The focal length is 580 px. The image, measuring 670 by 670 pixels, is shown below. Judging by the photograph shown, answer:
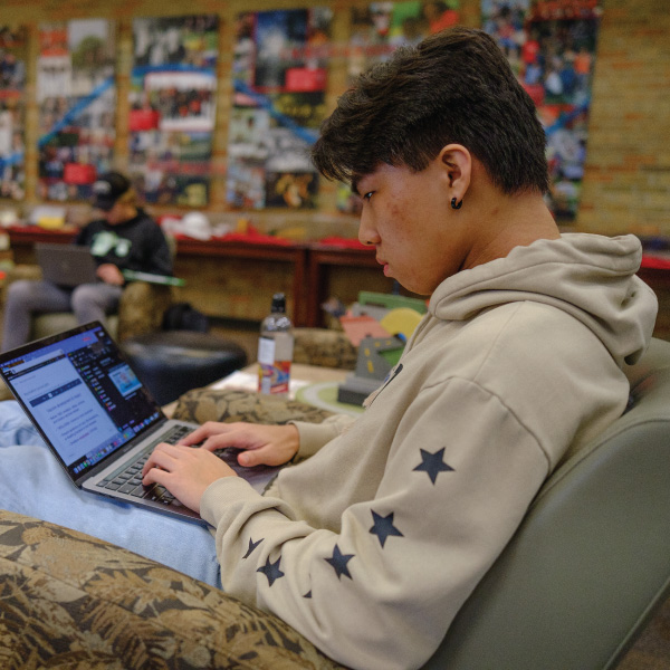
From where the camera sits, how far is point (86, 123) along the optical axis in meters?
5.68

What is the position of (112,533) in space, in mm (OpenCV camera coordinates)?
(-333, 296, 873)

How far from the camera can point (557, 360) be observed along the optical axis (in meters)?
0.58

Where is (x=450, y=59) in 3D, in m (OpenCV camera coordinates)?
(0.14, -0.32, 0.69)

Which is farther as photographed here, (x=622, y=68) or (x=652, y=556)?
(x=622, y=68)

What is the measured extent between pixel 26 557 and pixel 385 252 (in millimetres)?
565

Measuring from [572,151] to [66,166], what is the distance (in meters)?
4.67

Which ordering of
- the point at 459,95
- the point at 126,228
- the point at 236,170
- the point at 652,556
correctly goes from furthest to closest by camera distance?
the point at 236,170
the point at 126,228
the point at 459,95
the point at 652,556

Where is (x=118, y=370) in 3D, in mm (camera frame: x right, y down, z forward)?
(-444, 72, 1202)

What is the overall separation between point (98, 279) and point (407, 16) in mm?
3196

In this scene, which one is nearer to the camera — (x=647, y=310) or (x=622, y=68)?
(x=647, y=310)

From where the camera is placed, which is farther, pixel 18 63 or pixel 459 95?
pixel 18 63

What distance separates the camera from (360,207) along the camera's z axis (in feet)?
15.8

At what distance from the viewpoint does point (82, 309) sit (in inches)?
128

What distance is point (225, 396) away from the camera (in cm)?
137

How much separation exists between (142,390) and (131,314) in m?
2.18

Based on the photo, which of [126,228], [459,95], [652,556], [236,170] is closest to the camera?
[652,556]

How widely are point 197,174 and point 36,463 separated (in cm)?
476

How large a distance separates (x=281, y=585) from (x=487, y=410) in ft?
1.02

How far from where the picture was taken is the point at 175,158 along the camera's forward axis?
17.7 ft

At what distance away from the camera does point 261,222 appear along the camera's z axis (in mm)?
5270

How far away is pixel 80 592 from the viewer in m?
0.63

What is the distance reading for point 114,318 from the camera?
3420 mm
